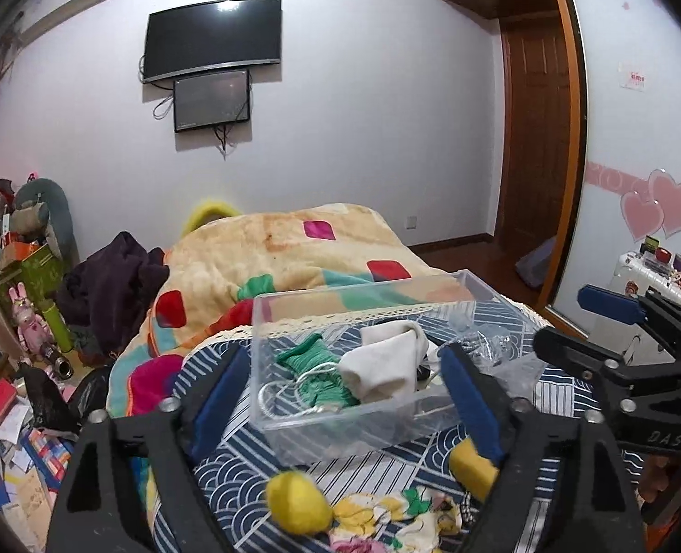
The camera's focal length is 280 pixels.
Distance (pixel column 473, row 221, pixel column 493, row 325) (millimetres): 2156
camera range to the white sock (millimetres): 190
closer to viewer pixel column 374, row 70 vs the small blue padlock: No small blue padlock in view
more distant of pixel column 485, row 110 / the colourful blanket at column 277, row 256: pixel column 485, row 110
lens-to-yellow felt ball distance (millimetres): 124
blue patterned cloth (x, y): column 369, row 476
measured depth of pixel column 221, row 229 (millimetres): 758
